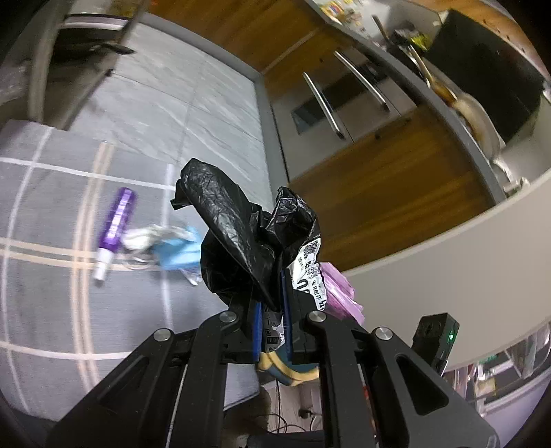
Estimate depth: the spot at (429, 265). In m, please.

0.366 m

Estimate depth: the spot at (384, 129). In m, please.

0.599 m

Estimate depth: the spot at (266, 126). In m, please.

1.097 m

Estimate depth: the spot at (305, 400). In m, please.

0.586 m

Estimate depth: the spot at (235, 51). In m, please.

1.099 m

Estimate depth: the spot at (331, 222). In m, please.

0.694 m

Could you estimate how far the spot at (153, 94) is from the camera? In m, please.

0.631 m

For the log: distance between the spot at (384, 129) and the spot at (235, 51)? In m, please.

1.212 m

